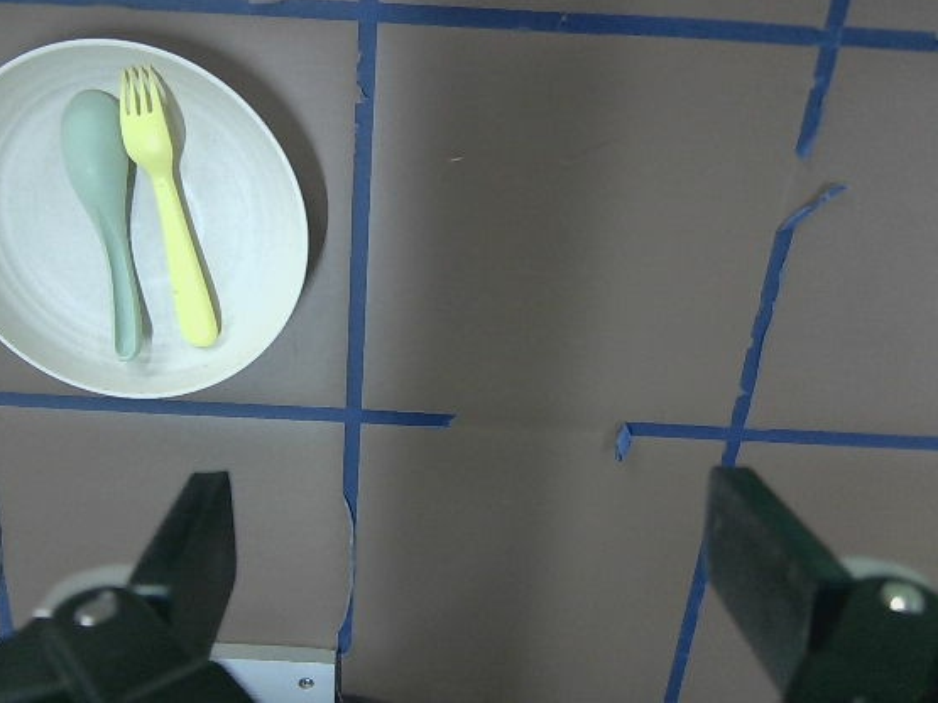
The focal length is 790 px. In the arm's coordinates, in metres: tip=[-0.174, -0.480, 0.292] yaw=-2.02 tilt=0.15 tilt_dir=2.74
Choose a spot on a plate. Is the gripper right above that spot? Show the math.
Plate: at (19, 239)
Where the gripper would land: (438, 179)
Error right in the picture ≈ -0.235 m
Error up in the picture ≈ -0.027 m
Picture right, in the arm's axes = (cos(yaw), sin(yaw)) = (cos(-2.02), sin(-2.02)) = (-0.434, -0.901)
Picture up, in the arm's axes = (-sin(yaw), cos(yaw)) = (0.901, -0.434)
Move = error right × picture right + error up × picture up = -0.235 × (-0.434, -0.901) + (-0.027) × (0.901, -0.434) = (0.078, 0.223) m
Goal = tip + move = (-0.174, -0.480) + (0.078, 0.223) = (-0.096, -0.257) m
Distance to move = √(0.078² + 0.223²) = 0.236 m
Lined up (within 0.02 m)? 0.236 ≥ 0.02, so no
